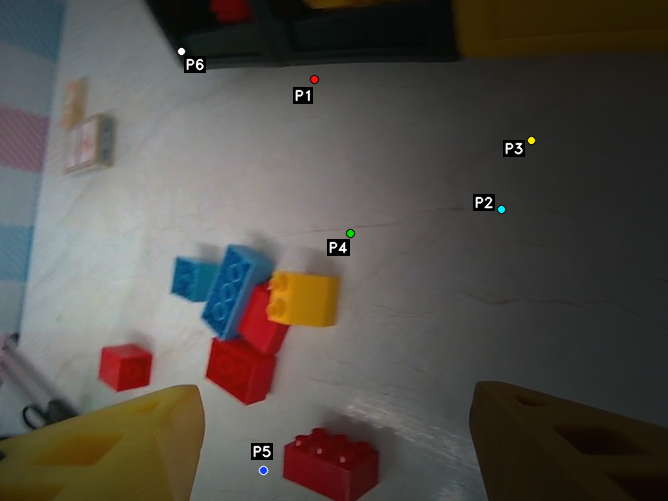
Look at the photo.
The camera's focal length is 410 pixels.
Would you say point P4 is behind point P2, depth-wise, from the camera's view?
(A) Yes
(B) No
A
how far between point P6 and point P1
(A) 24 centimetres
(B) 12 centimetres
B
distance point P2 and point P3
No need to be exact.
4 centimetres.
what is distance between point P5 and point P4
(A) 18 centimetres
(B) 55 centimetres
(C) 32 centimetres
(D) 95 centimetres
A
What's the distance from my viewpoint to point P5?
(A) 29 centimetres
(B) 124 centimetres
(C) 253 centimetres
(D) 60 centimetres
A
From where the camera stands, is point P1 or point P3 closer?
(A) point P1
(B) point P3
B
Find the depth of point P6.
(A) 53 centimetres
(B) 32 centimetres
B
